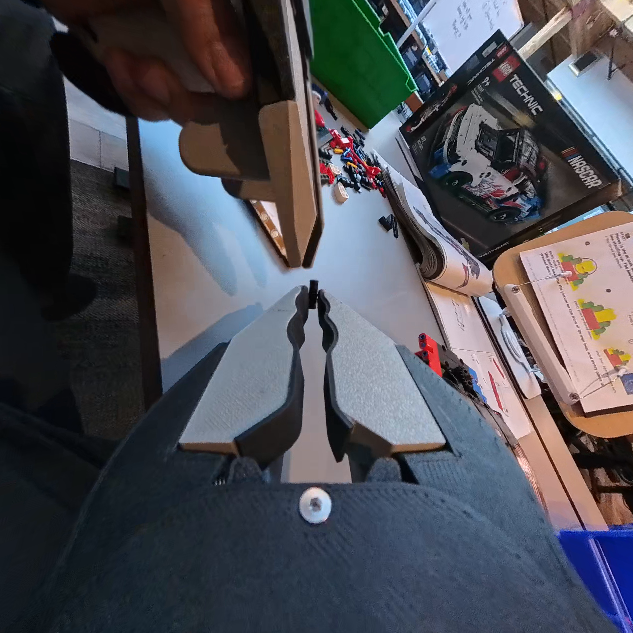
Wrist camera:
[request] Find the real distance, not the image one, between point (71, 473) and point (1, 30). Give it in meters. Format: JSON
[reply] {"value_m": 0.363}
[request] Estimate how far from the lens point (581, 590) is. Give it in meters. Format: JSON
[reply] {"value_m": 0.044}
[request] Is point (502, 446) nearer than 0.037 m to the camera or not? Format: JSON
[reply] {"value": false}
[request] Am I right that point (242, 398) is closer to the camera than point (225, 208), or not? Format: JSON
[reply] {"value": true}
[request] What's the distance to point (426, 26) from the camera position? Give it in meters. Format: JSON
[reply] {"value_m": 2.431}
